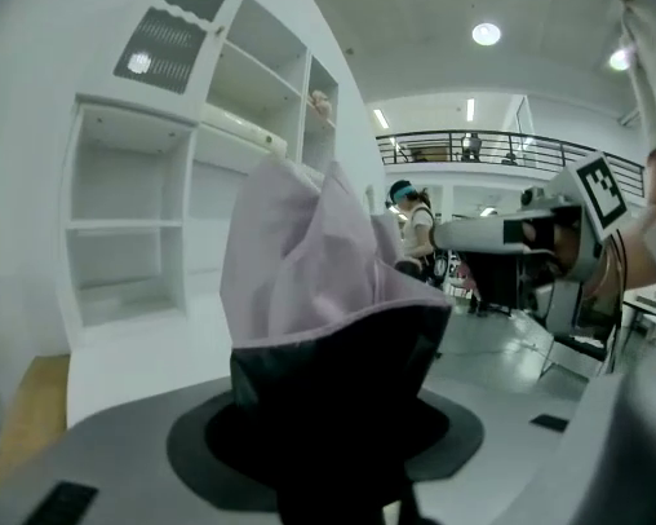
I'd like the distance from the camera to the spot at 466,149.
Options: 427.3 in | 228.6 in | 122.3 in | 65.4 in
122.3 in
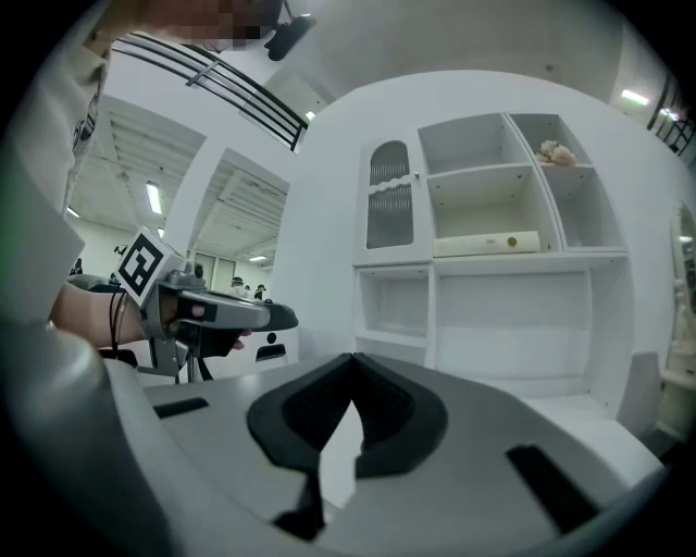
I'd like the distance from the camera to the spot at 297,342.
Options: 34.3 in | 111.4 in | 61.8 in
34.3 in
